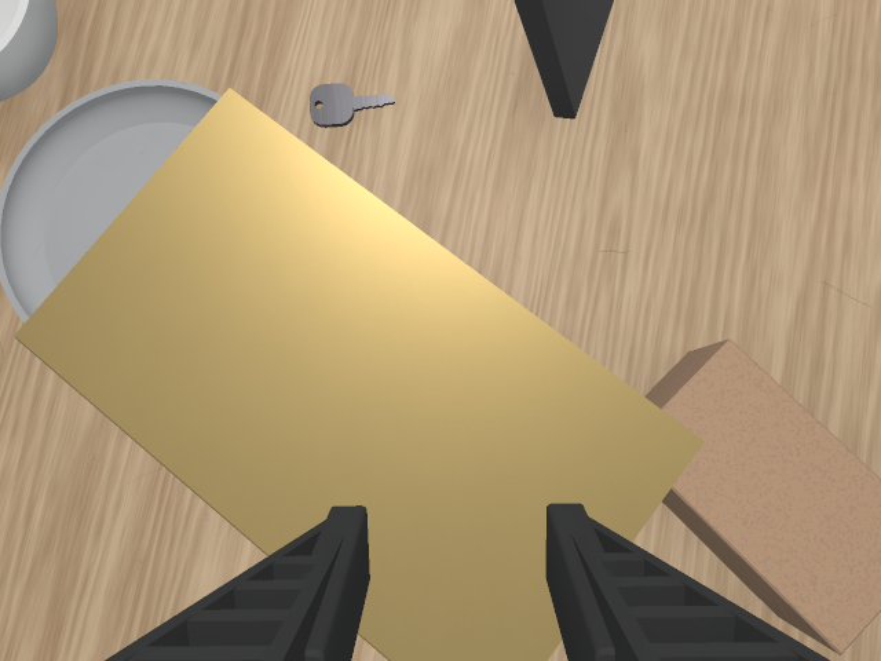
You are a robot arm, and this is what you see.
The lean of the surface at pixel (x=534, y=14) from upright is 0°.
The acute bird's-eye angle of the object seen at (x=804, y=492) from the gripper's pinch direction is 47°.
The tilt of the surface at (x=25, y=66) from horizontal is 77°.
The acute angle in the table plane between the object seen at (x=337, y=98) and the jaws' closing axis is 2°.
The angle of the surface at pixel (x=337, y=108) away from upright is 90°.
